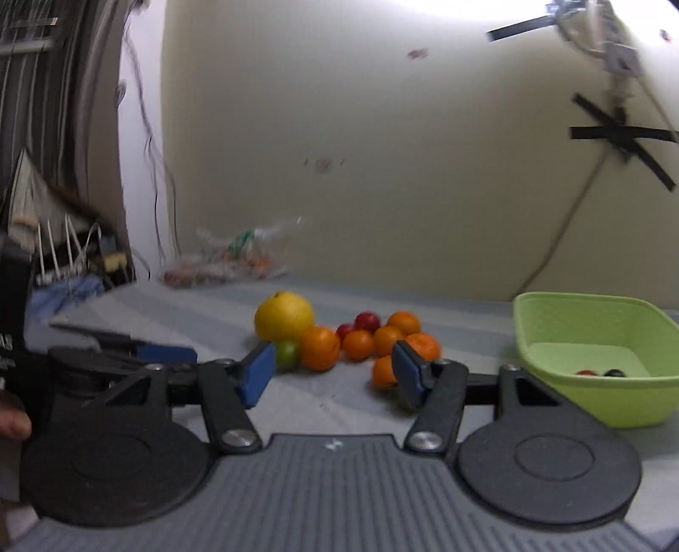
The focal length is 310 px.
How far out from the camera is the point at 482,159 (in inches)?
15.85

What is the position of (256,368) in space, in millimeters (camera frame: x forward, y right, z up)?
(89, -24, -35)

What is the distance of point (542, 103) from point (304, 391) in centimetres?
49.1

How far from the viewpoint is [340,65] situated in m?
0.474

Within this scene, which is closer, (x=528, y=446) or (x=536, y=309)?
(x=528, y=446)

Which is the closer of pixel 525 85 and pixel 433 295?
pixel 525 85

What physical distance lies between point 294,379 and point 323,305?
0.230 m

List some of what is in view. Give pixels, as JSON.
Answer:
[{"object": "green tub", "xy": [594, 361]}]

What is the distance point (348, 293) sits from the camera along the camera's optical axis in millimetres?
541

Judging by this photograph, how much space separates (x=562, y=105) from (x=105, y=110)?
114.4 centimetres

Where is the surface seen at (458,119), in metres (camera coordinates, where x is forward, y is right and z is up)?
(0.404, 0.191, 0.210)

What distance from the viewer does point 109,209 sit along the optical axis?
2.415 ft

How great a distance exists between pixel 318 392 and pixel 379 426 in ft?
0.232

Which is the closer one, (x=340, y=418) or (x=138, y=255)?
(x=340, y=418)

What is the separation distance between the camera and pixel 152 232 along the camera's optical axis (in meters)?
0.750

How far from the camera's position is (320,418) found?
0.225 meters

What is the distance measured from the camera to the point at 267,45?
533 millimetres

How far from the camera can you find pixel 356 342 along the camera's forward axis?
0.985 feet
